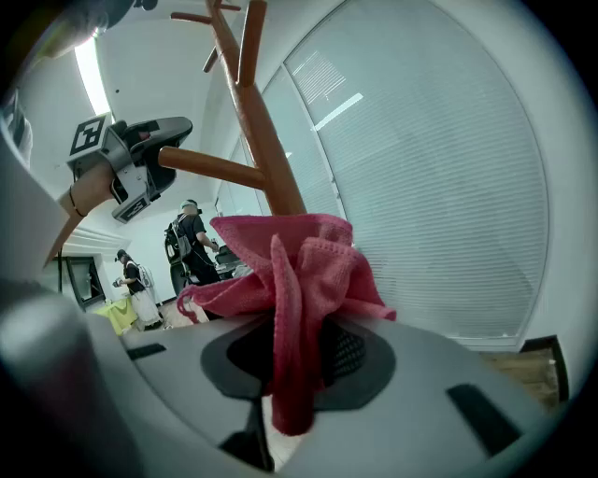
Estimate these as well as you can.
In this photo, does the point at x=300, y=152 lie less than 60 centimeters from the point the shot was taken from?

no

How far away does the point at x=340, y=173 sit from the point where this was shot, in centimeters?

75.4 centimeters

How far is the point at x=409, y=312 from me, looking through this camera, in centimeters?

67.4 centimeters

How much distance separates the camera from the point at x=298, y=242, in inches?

4.1 inches

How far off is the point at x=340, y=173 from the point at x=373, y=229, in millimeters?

368 millimeters

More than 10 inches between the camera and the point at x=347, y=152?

yes

